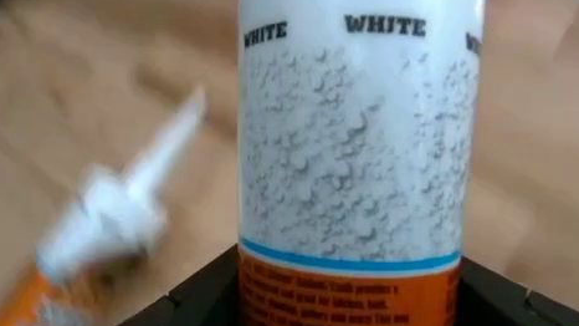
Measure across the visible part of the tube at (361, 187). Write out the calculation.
Physical size: about 4.3 cm
Opposite edges: (240, 187), (465, 187)
Size in pixels = 465 - 240 = 225 px
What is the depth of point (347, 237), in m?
0.067
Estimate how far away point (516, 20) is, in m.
0.238
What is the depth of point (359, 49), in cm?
6.4
